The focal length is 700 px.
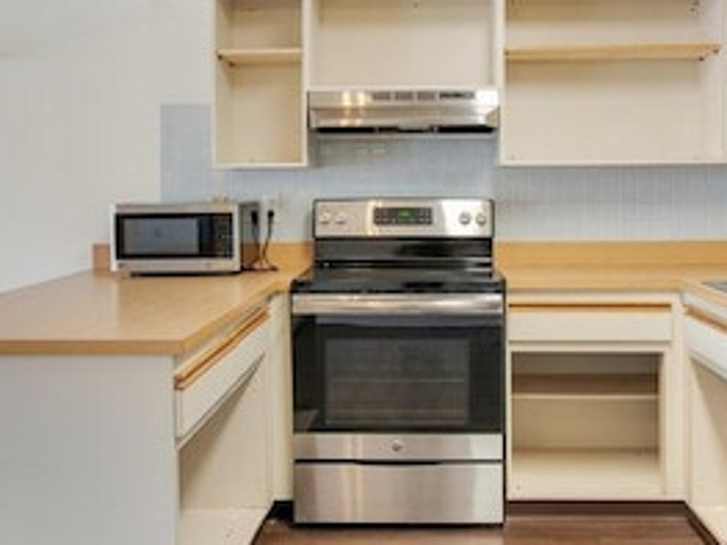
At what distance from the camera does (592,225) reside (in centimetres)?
295

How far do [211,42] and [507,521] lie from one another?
6.87 ft

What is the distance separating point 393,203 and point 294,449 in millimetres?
1008

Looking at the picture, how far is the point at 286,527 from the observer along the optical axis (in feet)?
8.62

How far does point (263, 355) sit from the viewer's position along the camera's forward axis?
2.53m

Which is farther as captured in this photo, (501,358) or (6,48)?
(6,48)

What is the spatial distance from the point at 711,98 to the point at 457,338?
1.42 meters

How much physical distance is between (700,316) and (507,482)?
0.91 meters

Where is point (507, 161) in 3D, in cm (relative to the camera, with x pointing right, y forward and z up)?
(57, 268, 44)

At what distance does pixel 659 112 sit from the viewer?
2.84 metres

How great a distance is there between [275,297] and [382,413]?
1.84ft

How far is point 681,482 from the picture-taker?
8.41ft

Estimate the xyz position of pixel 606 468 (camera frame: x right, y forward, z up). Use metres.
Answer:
(0.94, 2.74, -0.73)

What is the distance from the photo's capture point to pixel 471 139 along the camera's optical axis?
2.94 meters

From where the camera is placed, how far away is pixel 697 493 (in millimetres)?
2498

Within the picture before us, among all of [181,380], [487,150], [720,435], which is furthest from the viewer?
[487,150]

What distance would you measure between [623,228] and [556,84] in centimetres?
68

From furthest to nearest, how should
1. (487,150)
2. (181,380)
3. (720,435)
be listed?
(487,150)
(720,435)
(181,380)

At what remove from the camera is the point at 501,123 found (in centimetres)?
266

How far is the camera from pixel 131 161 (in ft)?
10.1

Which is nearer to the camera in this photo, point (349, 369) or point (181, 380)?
point (181, 380)

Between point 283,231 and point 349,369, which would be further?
point 283,231

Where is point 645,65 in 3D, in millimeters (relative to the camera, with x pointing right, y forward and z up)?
(1202, 2819, 884)
